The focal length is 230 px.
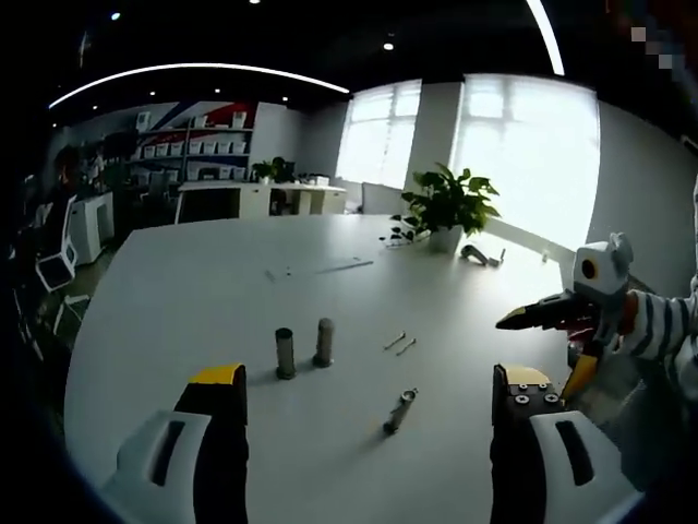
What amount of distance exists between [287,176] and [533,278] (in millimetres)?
3833

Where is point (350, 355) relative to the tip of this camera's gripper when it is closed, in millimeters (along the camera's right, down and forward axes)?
(-21, 69, 188)

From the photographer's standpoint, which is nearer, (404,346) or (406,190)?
(404,346)

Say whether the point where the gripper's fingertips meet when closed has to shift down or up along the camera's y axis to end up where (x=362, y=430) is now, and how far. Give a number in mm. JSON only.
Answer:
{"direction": "down", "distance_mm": 115}

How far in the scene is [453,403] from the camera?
0.237 m

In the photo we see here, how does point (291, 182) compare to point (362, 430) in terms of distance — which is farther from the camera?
point (291, 182)

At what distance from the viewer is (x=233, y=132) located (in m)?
4.003

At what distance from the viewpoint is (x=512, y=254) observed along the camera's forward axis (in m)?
1.199

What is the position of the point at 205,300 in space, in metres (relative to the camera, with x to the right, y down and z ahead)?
(-0.283, 0.065, 0.336)

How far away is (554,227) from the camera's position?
1681 mm

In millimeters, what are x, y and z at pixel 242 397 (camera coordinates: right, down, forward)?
(-55, 61, 80)

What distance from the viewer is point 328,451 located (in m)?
0.163

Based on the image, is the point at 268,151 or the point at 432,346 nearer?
the point at 432,346

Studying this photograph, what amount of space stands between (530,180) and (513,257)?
1385 millimetres

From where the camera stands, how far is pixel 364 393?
24.3 centimetres

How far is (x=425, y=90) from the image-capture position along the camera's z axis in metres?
2.439

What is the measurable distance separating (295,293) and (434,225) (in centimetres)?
59.6

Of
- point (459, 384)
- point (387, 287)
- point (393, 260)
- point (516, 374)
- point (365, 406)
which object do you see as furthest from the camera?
point (393, 260)

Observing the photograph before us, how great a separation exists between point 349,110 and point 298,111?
5.694 ft

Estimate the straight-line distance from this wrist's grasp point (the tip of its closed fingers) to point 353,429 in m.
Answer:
0.138

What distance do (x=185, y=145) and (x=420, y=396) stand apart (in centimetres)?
589.0

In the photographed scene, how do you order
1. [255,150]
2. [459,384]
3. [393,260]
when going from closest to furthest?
[459,384] → [393,260] → [255,150]

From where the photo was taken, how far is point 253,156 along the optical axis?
177.27 inches

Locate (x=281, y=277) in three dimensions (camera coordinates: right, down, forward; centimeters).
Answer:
(-17.7, 2.9, 47.5)

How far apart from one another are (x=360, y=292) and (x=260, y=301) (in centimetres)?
20.8

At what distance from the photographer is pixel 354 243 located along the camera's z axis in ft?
2.631

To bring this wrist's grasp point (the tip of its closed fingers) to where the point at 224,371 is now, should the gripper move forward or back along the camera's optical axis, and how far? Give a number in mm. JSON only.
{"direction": "back", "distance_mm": 31}
